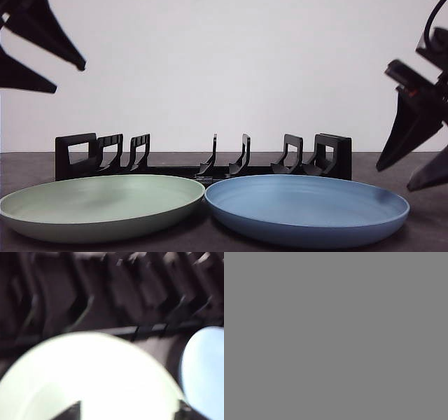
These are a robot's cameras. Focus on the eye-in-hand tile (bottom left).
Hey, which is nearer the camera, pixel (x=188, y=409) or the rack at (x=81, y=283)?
Pretty sure it's pixel (x=188, y=409).
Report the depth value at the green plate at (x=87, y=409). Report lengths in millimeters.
Estimated at 274 millimeters.
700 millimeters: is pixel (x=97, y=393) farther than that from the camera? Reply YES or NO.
NO
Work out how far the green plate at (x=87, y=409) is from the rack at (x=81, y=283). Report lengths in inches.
I get 4.7 inches.
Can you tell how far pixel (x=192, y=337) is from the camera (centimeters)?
36.6 centimeters.
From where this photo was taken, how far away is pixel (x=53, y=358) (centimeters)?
Depth: 26.7 centimeters.
